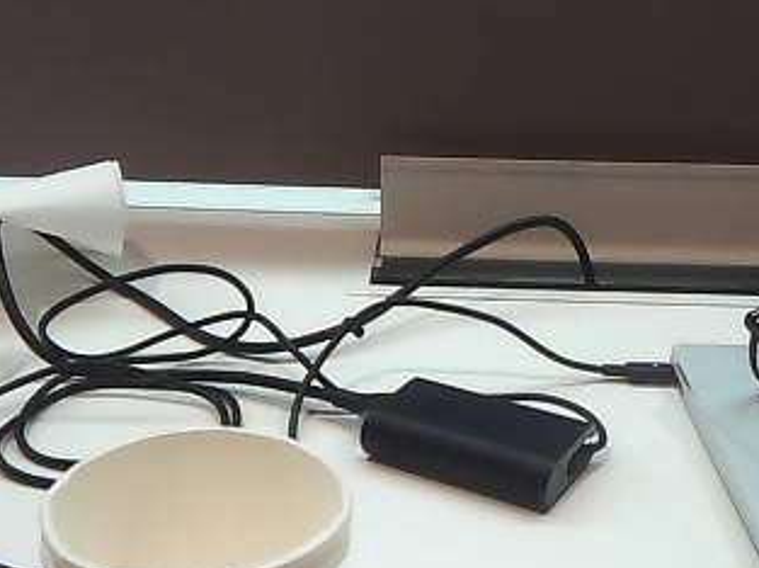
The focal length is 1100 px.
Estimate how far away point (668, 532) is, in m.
0.436
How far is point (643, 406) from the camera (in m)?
0.532
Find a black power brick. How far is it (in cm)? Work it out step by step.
Position in the image: (503, 447)
Endpoints: (365, 412), (580, 470)
Apparent span = √((580 - 365)² + (470 - 412)²) = 223 px
Physical span ≈ 9.6 cm
Distance from the camera = focal length · physical span / apparent span = 1100 · 9.6 / 223 = 47.4 cm
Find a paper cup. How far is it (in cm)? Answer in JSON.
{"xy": [190, 542], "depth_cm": 30.7}
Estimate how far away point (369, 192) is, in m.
0.841
